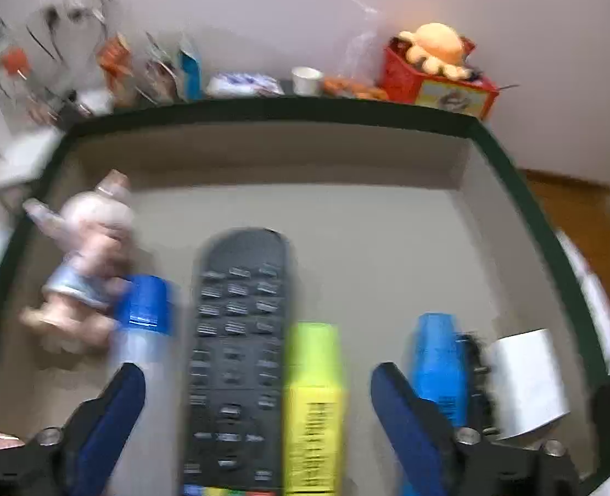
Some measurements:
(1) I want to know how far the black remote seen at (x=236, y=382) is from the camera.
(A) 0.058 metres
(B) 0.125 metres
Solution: (B)
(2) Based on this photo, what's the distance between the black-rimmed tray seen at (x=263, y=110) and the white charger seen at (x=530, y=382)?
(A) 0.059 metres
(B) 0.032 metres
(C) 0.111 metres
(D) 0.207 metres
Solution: (D)
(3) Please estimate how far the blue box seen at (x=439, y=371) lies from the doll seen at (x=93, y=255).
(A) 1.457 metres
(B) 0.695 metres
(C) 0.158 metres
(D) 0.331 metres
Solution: (C)
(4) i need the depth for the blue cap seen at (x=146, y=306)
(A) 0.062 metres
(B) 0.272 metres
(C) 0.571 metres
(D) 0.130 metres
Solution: (D)
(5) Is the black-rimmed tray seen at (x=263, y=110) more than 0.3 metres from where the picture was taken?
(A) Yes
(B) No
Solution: (B)
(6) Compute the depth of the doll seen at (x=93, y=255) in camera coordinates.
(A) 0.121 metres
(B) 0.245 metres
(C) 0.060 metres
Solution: (A)
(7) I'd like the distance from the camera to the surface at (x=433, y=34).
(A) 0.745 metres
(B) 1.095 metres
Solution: (A)
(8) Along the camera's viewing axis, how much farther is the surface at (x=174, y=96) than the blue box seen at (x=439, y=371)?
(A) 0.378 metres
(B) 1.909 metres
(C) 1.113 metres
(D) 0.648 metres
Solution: (D)
